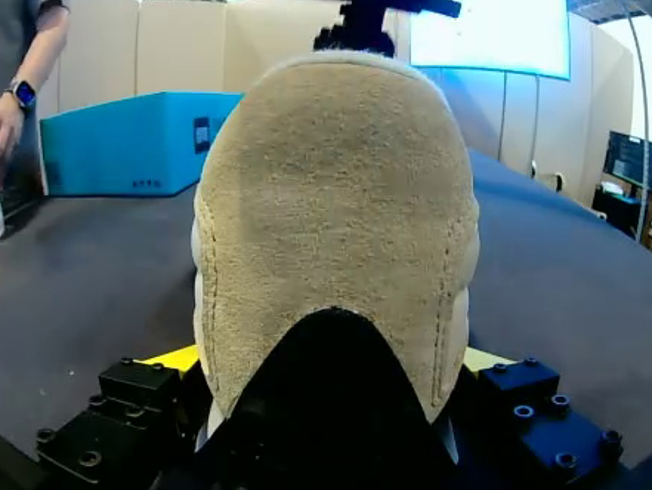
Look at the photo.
The range from the camera to the spot at pixel <257, 279> is 7 centimetres.
The range from the camera to the spot at pixel <179, 17> is 187 centimetres.
The spot at pixel <462, 31> lies at roughly 142 centimetres from the camera.
Of the spot at pixel <547, 17> and the spot at pixel <209, 95>, nearest the camera position is the spot at pixel <209, 95>.
Taking depth into account, the spot at pixel <179, 17> and the spot at pixel <547, 17> are 265 centimetres apart.
